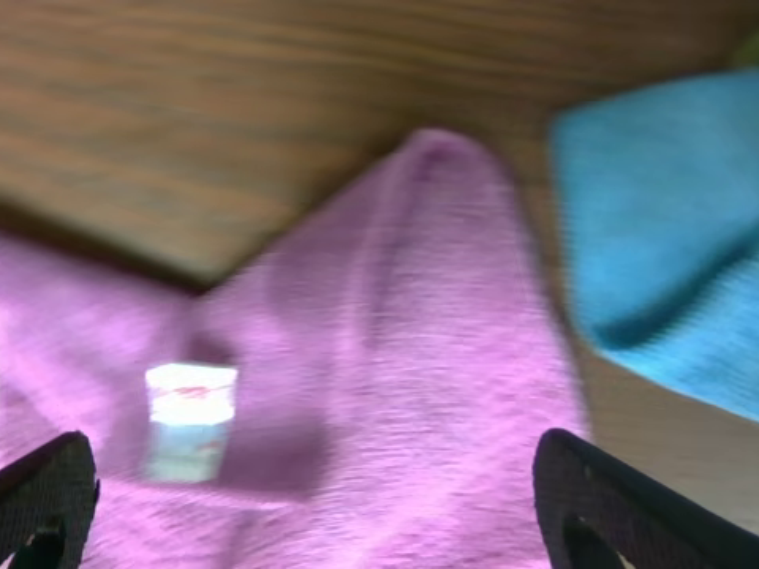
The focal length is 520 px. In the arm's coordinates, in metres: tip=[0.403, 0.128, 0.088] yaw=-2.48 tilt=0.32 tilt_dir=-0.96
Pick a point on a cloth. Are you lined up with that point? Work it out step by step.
Cloth: at (380, 324)
Where the gripper would land: (303, 350)
Offset right in the image ≈ 0.027 m
Offset up in the image ≈ 0.009 m
Image right, in the arm's axes = (cos(yaw), sin(yaw)) = (cos(-2.48), sin(-2.48)) = (-0.789, -0.614)
Image up, in the arm's axes = (-sin(yaw), cos(yaw)) = (0.614, -0.789)
Move = offset right * image right + offset up * image up = 0.027 * (-0.789, -0.614) + 0.009 * (0.614, -0.789) = (-0.016, -0.024) m
Goal = tip + move = (0.403, 0.128) + (-0.016, -0.024) = (0.387, 0.104) m
Distance to move = sqrt((-0.016)^2 + (-0.024)^2) = 0.029 m
Lined up (within 0.02 m)? 0.029 >= 0.02, so no
